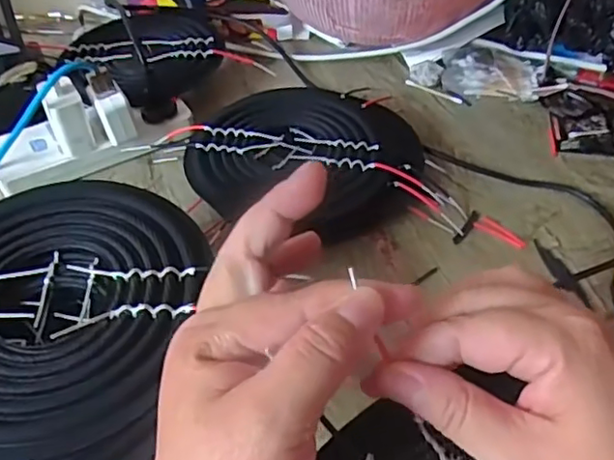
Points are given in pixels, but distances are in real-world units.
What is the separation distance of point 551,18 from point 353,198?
30.5 centimetres

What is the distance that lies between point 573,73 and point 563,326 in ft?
1.90

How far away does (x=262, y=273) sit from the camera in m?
0.23

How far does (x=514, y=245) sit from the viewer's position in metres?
0.52

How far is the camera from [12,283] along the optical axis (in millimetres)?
357

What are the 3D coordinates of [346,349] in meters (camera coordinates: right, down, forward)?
(0.012, 0.037, 0.192)

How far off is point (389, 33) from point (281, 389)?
0.53 metres

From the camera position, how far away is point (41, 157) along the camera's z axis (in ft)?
1.92

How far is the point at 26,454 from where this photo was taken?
0.981ft

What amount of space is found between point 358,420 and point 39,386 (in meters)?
0.18

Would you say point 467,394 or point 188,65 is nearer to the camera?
point 467,394

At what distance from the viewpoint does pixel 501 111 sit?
661 millimetres

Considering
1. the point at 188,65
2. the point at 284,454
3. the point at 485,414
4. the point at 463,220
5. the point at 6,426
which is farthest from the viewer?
the point at 188,65

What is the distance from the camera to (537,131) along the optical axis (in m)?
0.63

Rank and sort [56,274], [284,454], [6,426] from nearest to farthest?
[284,454], [6,426], [56,274]

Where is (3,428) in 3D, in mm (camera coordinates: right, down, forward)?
(-149, 97, 303)

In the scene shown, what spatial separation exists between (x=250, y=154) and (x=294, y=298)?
1.173 feet

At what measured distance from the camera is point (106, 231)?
1.249ft

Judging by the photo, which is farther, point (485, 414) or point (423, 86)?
point (423, 86)

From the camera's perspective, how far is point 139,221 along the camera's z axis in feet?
1.26

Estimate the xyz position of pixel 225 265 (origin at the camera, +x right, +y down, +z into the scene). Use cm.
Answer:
(-3.0, 1.3, 22.7)

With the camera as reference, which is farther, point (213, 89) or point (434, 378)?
point (213, 89)
